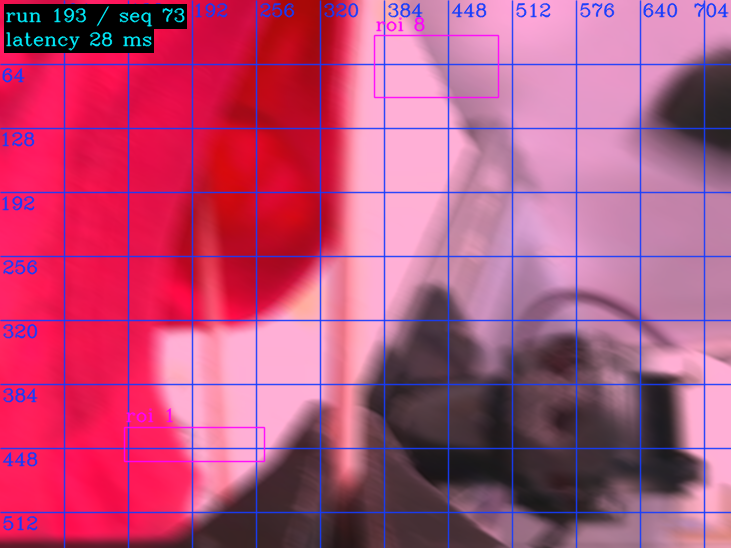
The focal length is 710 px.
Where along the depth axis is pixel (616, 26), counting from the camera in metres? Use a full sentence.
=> Seen from the camera, pixel (616, 26) lies at a depth of 0.509 m.
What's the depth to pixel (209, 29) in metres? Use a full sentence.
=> The distance between the lens and pixel (209, 29) is 0.156 m.
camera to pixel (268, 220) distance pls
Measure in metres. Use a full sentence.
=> Pixel (268, 220) sits 0.212 m from the camera.
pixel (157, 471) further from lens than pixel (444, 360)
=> no
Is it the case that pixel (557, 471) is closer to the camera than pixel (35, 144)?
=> no
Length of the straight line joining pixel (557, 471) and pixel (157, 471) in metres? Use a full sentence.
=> The 3D distance between pixel (557, 471) and pixel (157, 471) comes to 0.187 m.
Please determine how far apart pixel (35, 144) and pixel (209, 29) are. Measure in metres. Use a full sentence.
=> Measured point to point, pixel (35, 144) and pixel (209, 29) are 0.045 m apart.
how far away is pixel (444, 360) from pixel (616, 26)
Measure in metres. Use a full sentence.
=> Measured in 3D, the distance from pixel (616, 26) to pixel (444, 360) is 0.266 m.
